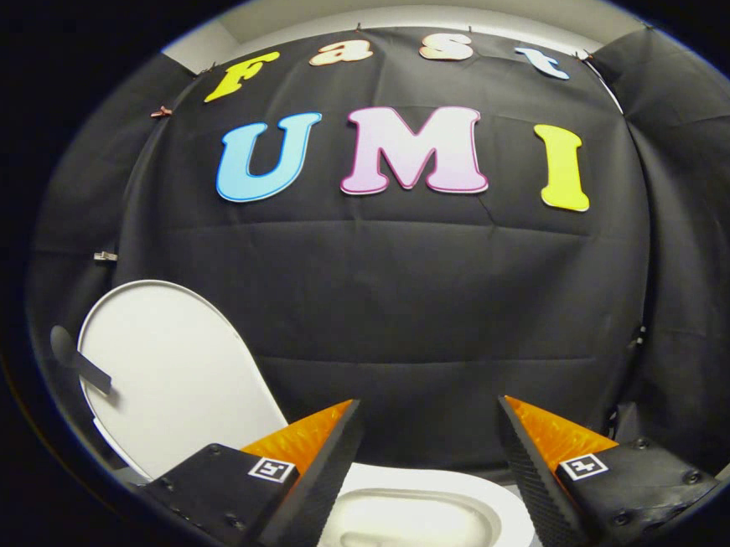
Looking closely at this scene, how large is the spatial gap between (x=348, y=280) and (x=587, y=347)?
67.6cm

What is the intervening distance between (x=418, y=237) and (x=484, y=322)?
0.278 metres

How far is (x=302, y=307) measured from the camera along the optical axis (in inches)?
25.75

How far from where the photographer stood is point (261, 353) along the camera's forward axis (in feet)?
2.173

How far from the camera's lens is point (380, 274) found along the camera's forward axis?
63.2 cm

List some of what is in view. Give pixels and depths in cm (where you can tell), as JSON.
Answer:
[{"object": "toilet bowl", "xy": [412, 528]}, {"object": "toilet lid", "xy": [168, 372]}, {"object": "side panel", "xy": [727, 256]}, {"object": "black cloth", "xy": [441, 313], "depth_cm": 60.9}]

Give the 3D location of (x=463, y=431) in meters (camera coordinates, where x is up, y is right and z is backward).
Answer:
(-0.493, 0.239, -0.591)

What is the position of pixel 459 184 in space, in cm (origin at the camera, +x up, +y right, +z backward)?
(25.2, 21.7, -60.7)

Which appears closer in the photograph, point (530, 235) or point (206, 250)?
point (530, 235)

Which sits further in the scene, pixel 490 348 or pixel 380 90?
pixel 380 90

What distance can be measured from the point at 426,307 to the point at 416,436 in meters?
0.410

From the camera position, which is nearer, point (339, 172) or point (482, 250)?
point (482, 250)

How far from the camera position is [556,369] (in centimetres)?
55.4

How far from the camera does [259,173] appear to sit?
675 mm

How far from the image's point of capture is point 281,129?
26.60 inches

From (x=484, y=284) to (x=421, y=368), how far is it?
0.917ft

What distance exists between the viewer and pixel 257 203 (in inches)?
26.56

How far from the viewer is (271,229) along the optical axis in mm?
670
